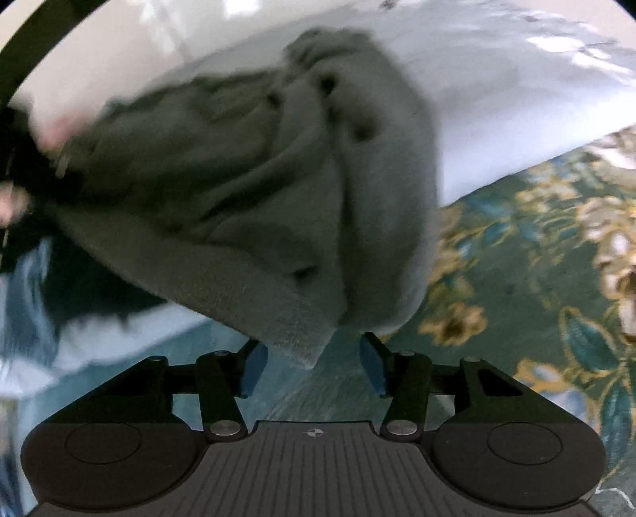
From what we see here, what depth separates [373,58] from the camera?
16.3 cm

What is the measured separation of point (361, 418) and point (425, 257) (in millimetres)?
102

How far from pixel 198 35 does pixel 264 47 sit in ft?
2.545

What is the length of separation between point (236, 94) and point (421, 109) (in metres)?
0.183

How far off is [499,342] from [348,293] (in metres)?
0.104

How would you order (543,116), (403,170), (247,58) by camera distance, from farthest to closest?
(247,58) > (543,116) > (403,170)

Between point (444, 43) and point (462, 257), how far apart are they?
1.092ft

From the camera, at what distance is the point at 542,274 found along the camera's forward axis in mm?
167

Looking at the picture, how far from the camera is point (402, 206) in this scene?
0.149 metres

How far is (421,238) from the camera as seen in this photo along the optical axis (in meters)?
0.151

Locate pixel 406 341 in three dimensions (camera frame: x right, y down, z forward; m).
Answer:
(0.059, 0.045, 0.180)

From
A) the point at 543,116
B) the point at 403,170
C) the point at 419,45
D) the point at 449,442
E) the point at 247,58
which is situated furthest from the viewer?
the point at 247,58

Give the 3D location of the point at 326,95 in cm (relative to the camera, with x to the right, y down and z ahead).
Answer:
(0.8, -12.0, 17.9)

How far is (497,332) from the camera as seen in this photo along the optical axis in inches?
6.36

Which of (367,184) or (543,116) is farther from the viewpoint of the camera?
(543,116)

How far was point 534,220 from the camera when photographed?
0.190 meters

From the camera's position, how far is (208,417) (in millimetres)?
60

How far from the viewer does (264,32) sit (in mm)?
743

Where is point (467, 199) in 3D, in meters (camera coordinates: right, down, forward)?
(0.127, -0.059, 0.219)

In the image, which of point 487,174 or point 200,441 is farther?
point 487,174

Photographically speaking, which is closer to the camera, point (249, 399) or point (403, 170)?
point (403, 170)

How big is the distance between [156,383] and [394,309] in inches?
4.79

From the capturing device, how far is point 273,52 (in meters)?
0.518
